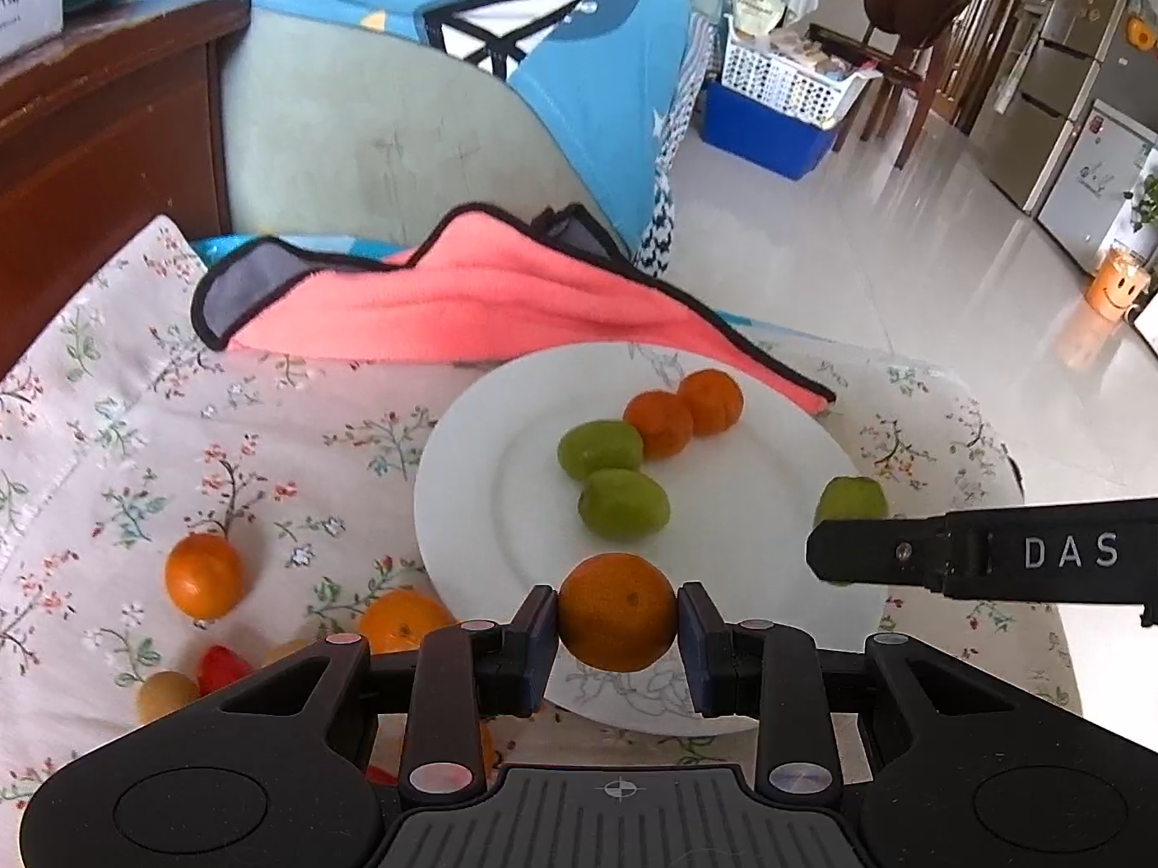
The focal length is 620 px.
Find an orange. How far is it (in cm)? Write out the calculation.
Location: (614, 604)
Edge pixels: (617, 553), (617, 672)
Size in the image = 672 - 553 = 119 px
Physical size: about 2.9 cm
Distance = focal length * physical size / size in the image = 620 * 2.9 / 119 = 15.1 cm
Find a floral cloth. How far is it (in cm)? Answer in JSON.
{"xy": [125, 437], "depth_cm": 22.8}
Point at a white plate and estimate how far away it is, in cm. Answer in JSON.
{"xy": [499, 530], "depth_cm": 23.7}
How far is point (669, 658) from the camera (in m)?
0.210
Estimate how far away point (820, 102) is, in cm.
139.2
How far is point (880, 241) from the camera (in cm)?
146.1
